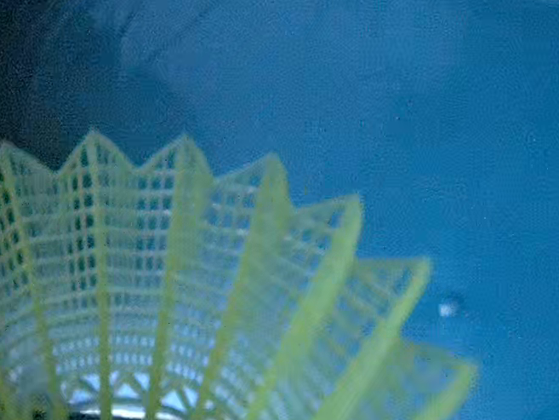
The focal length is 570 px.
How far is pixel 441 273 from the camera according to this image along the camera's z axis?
5.93 inches

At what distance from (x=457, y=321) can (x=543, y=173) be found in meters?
0.036

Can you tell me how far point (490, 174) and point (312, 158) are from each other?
1.59 inches

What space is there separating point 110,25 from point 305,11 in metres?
0.040

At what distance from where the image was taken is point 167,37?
11.5cm

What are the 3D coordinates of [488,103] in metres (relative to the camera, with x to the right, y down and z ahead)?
(0.042, -0.021, 0.143)

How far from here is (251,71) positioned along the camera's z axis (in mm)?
123

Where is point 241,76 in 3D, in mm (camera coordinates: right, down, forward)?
(-9, -26, 123)

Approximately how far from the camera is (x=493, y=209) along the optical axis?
14.9 centimetres

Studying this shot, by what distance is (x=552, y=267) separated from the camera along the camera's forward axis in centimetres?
15.8

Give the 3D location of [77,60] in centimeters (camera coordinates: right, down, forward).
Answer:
(-4.0, -2.8, 11.0)

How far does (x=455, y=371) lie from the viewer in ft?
0.512

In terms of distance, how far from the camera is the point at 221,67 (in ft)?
0.396

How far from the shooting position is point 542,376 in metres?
0.167

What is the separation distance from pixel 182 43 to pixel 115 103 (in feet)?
0.058

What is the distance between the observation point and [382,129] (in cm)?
13.7
